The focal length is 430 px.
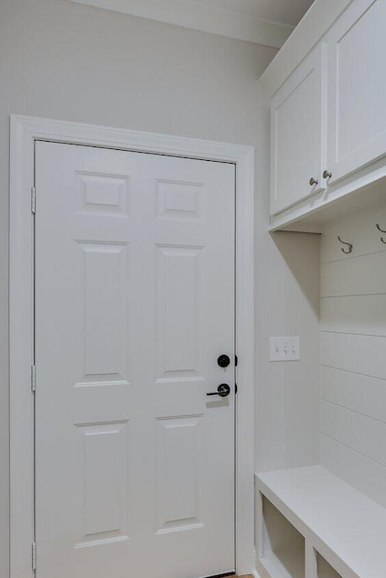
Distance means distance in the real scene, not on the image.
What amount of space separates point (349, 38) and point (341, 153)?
1.15ft

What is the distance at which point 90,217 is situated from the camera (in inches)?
74.6

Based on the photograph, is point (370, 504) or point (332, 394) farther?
point (332, 394)

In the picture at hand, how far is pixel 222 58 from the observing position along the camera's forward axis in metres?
2.09

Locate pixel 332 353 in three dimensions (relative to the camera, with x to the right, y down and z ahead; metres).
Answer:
(0.67, 0.31, 2.00)

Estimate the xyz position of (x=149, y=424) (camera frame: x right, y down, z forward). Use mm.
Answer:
(-190, 608, 1912)

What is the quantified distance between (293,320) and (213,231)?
1.91 feet

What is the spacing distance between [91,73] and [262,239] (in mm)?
1021

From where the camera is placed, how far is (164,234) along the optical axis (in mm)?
1960

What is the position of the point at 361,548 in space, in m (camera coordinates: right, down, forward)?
(0.56, 0.86, 1.33)

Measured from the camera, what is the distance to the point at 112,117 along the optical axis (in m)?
1.94

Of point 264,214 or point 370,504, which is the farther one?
point 264,214

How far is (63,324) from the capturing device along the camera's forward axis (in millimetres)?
1843

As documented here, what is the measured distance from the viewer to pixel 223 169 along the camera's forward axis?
2.06 meters

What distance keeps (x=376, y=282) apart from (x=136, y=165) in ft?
3.74

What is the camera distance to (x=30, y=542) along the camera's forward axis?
176 cm

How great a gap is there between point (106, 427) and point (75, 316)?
1.63ft

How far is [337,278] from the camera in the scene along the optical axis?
1.99 meters

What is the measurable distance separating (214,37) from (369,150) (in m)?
1.19

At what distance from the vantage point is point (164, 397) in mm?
1932

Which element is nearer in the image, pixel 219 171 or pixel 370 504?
pixel 370 504
